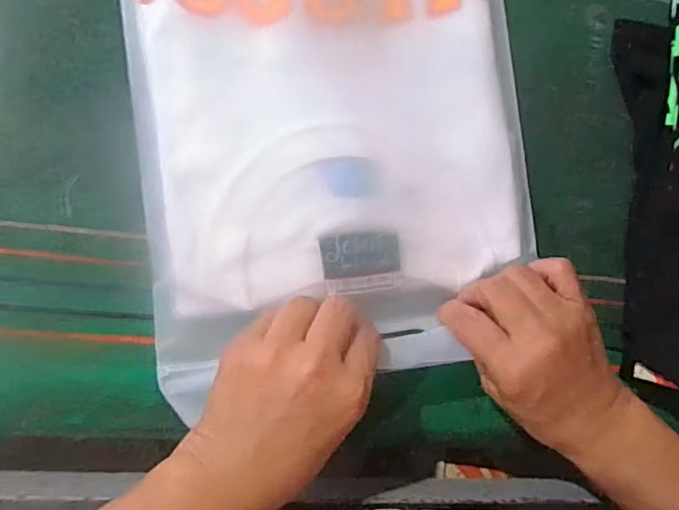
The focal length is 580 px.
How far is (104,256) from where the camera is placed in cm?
38.3

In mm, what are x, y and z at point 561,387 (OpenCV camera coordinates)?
(125, 75, 310)

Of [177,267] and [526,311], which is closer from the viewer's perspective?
[526,311]

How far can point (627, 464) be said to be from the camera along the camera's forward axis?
1.027 ft

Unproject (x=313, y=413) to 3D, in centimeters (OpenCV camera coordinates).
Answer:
(-1.2, 7.8, 28.6)

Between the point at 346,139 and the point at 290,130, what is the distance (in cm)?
3.4

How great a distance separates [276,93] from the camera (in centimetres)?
36.6

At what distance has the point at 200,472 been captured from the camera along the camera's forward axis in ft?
0.948

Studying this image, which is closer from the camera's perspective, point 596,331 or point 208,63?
point 596,331

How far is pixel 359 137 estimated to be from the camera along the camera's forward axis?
365 millimetres

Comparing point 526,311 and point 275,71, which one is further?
point 275,71

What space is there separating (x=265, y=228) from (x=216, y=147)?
0.182 feet

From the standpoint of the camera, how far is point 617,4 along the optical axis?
0.405m

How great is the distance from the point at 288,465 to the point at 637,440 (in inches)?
7.86

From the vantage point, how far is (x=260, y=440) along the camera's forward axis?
28.6 cm

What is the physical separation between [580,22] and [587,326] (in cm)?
23.4

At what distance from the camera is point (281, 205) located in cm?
36.1

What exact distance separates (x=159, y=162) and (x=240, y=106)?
0.189 ft

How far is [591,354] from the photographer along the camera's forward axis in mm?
322

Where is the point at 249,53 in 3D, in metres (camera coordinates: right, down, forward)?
(-0.053, -0.122, 0.369)

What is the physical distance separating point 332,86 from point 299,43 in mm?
33
